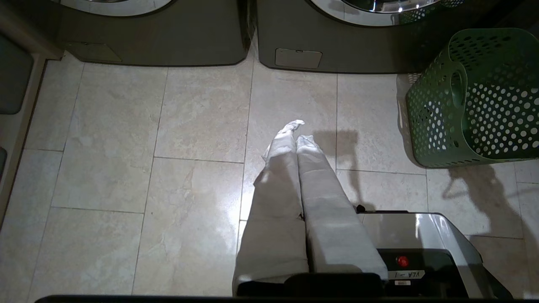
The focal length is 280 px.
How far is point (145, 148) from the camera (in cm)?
104.3
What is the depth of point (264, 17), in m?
0.837
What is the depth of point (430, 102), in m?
0.878
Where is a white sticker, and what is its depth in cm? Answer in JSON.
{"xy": [399, 282], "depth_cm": 70.0}
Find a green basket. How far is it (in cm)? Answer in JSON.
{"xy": [487, 131], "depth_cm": 95.1}
